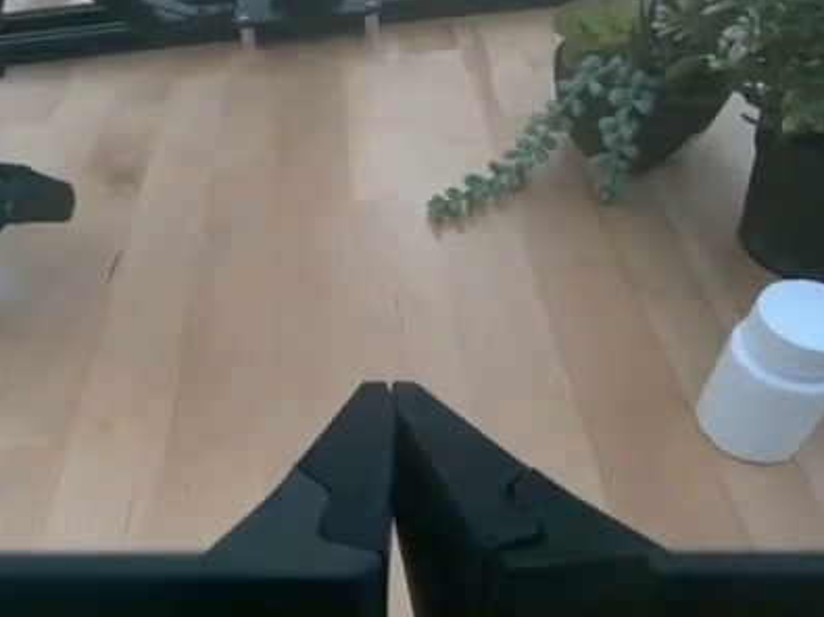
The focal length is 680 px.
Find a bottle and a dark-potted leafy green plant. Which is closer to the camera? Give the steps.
Bottle: pixel (779, 380), depth ≈ 24.4 cm
Dark-potted leafy green plant: pixel (639, 99), depth ≈ 35.8 cm
Comparison: 24.4 < 35.8
Answer: bottle
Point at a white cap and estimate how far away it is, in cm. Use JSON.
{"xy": [806, 328], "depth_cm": 23.6}
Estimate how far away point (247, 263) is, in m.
0.393
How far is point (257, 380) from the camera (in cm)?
33.4
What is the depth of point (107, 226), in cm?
43.2
